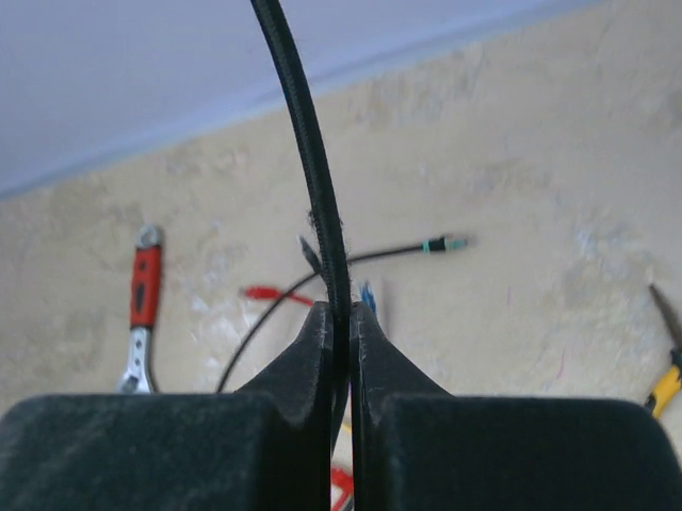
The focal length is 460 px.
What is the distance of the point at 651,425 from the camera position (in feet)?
0.106

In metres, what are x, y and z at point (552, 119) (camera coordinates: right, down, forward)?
(0.214, -0.137, 0.464)

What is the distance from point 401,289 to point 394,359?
14.67 inches

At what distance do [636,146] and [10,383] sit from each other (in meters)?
0.787

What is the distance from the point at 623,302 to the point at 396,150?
0.887ft

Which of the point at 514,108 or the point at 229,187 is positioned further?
the point at 229,187

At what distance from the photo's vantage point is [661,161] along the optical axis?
416 millimetres

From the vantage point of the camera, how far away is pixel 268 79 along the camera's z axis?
595mm

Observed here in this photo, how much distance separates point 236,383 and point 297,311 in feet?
0.336

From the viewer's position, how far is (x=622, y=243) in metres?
0.406

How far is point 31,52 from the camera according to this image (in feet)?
1.728

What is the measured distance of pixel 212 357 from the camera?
51.6 cm

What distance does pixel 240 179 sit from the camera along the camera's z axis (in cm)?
58.0

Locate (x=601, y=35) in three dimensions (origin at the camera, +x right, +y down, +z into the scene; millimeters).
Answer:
(270, -228, 473)

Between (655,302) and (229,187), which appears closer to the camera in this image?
(655,302)

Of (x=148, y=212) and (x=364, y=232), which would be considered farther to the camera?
(x=148, y=212)

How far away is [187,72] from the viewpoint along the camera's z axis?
0.573 meters

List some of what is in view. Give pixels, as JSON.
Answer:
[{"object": "thin black cable", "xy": [313, 160]}]
